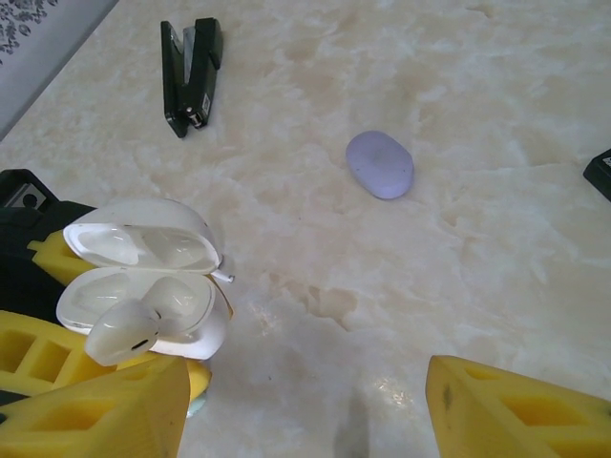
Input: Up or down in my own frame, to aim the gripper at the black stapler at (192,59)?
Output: Go up.
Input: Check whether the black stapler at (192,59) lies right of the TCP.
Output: Nope.
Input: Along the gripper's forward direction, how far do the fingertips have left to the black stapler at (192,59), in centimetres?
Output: 38.0 cm or so.
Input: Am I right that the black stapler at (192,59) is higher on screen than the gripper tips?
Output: Yep.
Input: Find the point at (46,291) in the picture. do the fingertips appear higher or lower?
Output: The fingertips are lower in the picture.
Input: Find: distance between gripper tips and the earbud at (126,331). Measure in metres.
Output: Approximately 0.045 m.
